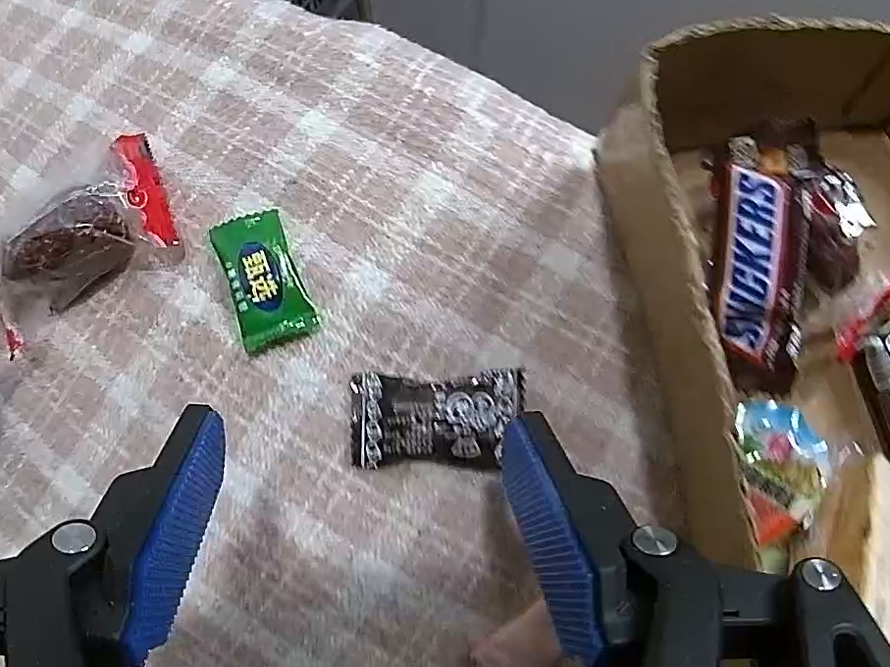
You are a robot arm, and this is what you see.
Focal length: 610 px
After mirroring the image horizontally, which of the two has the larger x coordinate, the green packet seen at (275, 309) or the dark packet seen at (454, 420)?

The green packet

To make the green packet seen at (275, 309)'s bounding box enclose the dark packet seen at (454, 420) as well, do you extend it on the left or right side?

Right

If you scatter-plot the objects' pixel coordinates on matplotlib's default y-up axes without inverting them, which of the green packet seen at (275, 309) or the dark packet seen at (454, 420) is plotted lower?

The green packet

